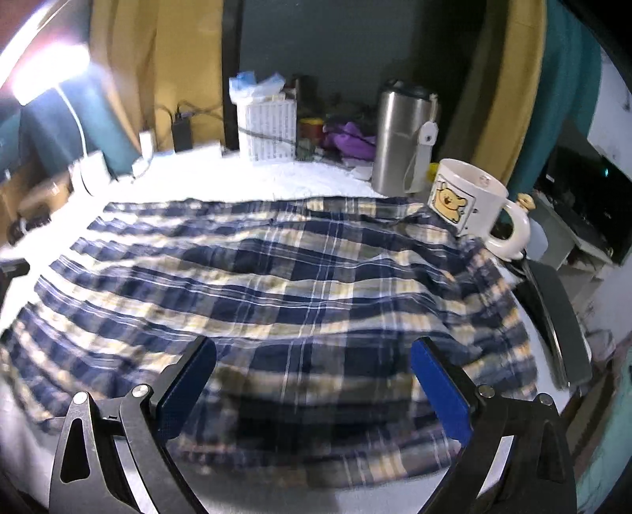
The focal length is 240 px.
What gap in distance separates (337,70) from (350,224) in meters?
0.426

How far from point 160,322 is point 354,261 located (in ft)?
0.523

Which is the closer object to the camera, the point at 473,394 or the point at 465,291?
the point at 473,394

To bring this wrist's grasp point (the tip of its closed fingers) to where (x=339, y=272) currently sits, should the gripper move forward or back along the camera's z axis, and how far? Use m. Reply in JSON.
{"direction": "forward", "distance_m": 0.059}

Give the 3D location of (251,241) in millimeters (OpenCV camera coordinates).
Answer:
(-54, -26, 205)

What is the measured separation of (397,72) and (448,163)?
0.358 m

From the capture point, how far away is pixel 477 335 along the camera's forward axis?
138 millimetres

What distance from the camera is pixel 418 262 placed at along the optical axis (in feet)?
0.606

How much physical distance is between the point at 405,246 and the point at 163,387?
0.651 feet

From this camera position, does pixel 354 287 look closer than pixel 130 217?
Yes

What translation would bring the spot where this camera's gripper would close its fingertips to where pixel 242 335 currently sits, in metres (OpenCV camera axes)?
(-0.047, 0.005, 0.021)

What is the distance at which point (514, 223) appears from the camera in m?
0.207

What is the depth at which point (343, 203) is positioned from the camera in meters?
0.227

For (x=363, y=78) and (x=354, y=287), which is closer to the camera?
(x=354, y=287)

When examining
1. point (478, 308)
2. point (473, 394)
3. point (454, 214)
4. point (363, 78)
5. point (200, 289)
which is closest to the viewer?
point (473, 394)

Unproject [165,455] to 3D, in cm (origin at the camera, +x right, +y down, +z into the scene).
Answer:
(-3.8, 4.8, 4.0)

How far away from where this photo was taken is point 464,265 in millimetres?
176

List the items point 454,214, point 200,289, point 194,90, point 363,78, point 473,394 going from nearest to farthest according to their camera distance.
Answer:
1. point 473,394
2. point 200,289
3. point 454,214
4. point 194,90
5. point 363,78

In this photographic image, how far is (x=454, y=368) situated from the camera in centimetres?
7.8

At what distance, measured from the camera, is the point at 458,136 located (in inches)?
19.22

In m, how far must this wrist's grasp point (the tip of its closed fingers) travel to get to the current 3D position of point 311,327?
0.023

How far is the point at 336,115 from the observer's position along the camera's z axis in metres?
0.462

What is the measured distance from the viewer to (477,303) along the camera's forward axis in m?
0.154

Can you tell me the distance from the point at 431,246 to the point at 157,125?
0.531 metres

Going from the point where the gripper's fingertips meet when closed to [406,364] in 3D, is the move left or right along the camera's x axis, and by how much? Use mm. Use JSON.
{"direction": "right", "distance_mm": 51}

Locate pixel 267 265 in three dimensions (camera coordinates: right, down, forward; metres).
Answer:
(-0.037, -0.005, 0.192)

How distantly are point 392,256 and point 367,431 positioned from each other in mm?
138
